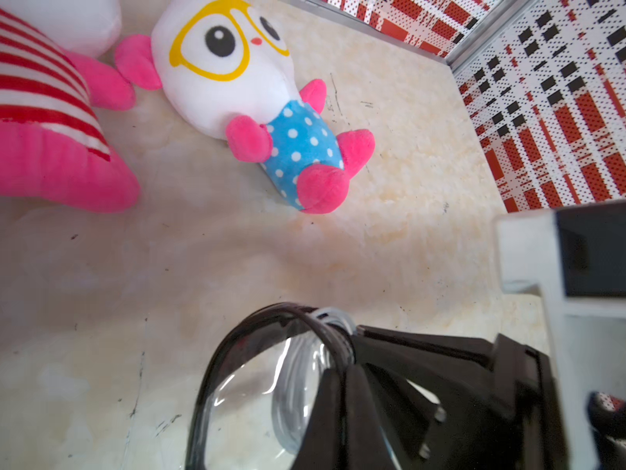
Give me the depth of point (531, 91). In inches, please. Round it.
About 20 inches.
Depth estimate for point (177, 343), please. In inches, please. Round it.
About 8 inches.
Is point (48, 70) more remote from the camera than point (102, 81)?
No.
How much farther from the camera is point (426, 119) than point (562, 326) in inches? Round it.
About 15 inches.
